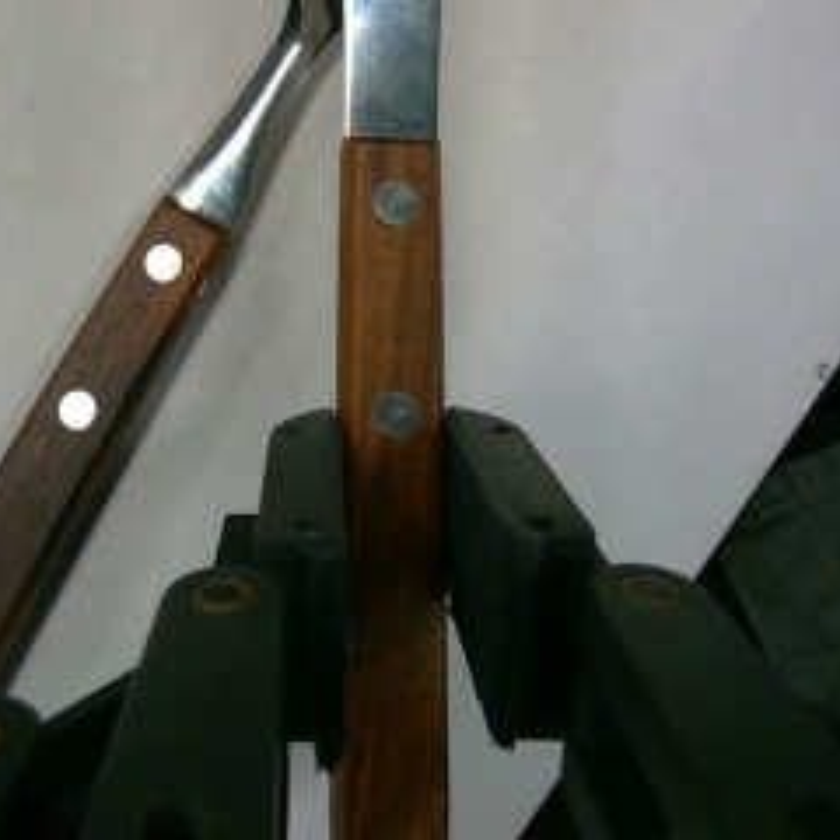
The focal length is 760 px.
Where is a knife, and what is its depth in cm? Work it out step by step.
Location: (386, 351)
Opposite edges: (341, 420), (442, 420)
Apparent span = 442 - 341 = 101 px
Actual span ≈ 1.2 cm
Depth = focal length · actual span / apparent span = 760 · 1.2 / 101 = 9.0 cm
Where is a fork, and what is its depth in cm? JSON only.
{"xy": [96, 400], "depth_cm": 12.1}
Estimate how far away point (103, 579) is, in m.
0.126
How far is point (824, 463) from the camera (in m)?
0.203
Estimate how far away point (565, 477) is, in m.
0.135
